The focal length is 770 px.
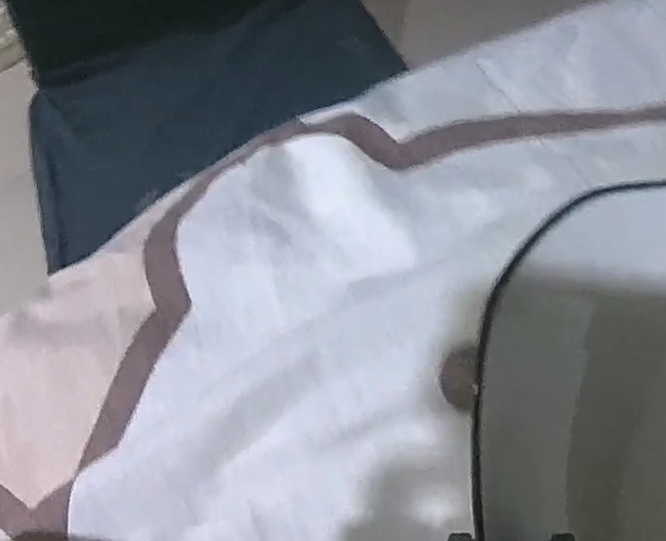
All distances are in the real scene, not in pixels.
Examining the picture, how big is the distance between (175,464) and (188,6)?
30.12 inches

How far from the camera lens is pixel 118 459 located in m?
0.208

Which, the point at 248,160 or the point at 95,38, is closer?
the point at 248,160

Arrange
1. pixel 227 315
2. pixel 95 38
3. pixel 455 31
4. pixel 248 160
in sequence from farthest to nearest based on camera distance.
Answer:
pixel 455 31
pixel 95 38
pixel 248 160
pixel 227 315

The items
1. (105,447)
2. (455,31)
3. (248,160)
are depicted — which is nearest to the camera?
(105,447)

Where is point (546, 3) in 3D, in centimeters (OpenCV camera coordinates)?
(44.6, -60.7, 158.5)

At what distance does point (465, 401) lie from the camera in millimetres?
216

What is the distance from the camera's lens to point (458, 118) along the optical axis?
0.917 feet

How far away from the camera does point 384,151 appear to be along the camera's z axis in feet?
0.900

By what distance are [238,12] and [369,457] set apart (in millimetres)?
794

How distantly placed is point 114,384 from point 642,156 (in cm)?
19.6

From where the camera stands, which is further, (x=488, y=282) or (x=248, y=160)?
(x=248, y=160)

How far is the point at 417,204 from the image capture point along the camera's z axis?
0.850 ft

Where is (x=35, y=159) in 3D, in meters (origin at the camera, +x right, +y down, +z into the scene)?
(-0.352, -0.136, 0.843)

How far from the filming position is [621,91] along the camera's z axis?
0.913ft

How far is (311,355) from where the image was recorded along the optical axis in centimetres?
22.9

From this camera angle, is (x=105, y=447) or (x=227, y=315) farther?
(x=227, y=315)

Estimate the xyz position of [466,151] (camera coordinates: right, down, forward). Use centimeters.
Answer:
(4.7, -4.3, 27.0)

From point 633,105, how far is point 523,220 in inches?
2.94

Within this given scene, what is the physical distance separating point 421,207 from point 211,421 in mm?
101

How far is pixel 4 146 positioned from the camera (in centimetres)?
156.3

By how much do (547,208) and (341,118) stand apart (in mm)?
86

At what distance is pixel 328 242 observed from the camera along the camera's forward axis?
0.838 ft
